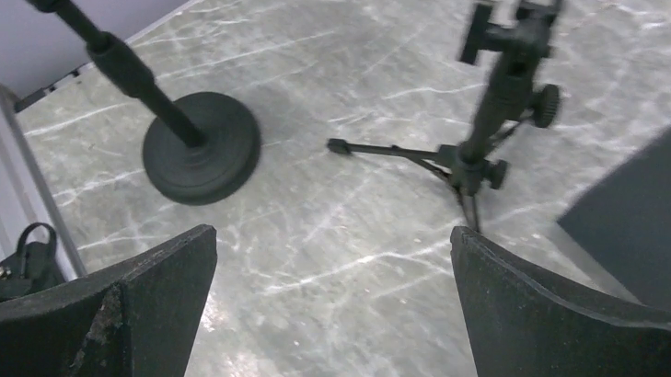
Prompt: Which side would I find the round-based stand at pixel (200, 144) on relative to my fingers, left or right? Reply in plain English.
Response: Easy: left.

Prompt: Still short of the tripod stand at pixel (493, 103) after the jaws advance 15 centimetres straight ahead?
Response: No

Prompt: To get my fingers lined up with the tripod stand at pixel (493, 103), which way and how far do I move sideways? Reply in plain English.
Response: Roughly 7.9 centimetres right for the tripod stand at pixel (493, 103).

